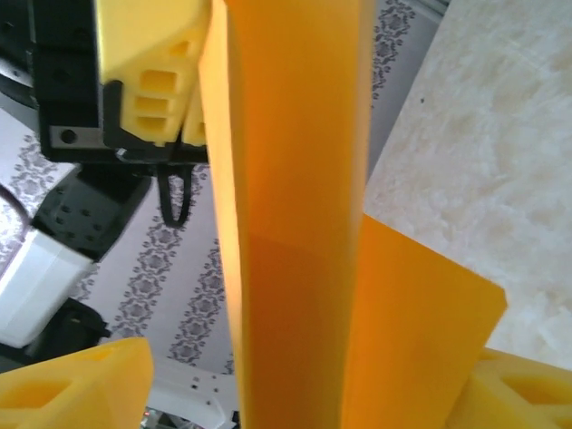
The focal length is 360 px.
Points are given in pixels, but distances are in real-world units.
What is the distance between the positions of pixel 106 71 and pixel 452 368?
9.7 centimetres

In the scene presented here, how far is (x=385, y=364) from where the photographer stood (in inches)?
3.14

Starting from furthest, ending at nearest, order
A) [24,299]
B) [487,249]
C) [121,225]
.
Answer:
[487,249] > [24,299] > [121,225]

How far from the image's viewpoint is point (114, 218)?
23.4 centimetres

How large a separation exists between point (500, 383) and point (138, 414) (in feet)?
0.265

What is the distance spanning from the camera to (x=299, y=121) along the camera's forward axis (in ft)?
0.182

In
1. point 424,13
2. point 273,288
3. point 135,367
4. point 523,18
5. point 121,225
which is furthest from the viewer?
point 424,13

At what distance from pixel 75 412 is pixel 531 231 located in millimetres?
367

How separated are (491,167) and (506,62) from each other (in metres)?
0.154

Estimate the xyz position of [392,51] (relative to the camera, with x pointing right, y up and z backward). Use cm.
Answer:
(21.1, 32.5, -71.0)

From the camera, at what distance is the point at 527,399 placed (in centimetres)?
6.8

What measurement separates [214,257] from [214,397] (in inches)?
13.72

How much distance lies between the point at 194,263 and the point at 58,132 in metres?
0.627

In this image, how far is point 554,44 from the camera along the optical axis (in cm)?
38.3

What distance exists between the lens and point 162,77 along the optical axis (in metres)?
0.085

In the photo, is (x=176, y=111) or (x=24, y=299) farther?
(x=24, y=299)

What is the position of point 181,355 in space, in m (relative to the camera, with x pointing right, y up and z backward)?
(-0.227, -0.306, -0.769)

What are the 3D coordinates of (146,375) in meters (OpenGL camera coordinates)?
(-0.036, -0.041, -0.090)

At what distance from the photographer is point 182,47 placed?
0.078m

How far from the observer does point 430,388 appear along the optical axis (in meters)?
0.070

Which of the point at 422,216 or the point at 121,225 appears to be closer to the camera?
the point at 121,225

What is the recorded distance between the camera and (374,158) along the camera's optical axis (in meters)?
0.754

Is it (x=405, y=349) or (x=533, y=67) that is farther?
(x=533, y=67)
